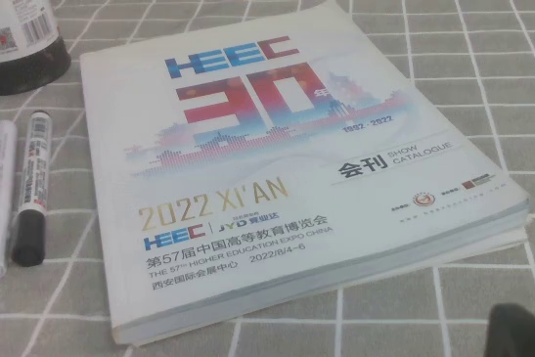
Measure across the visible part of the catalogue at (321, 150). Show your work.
Real size: about 21.1 cm
Edge pixels: (97, 203), (448, 121)
Size in pixels = sqrt((448 - 97)^2 + (203 - 121)^2) = 360 px
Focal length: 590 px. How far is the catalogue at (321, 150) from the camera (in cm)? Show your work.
Distance from the camera = focal length * real size / size in pixels = 590 * 21.1 / 360 = 34.6 cm
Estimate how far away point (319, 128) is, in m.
0.365
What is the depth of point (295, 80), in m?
0.409
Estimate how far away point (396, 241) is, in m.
0.291
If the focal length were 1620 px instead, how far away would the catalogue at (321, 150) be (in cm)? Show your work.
Distance from the camera = focal length * real size / size in pixels = 1620 * 21.1 / 360 = 95.0 cm
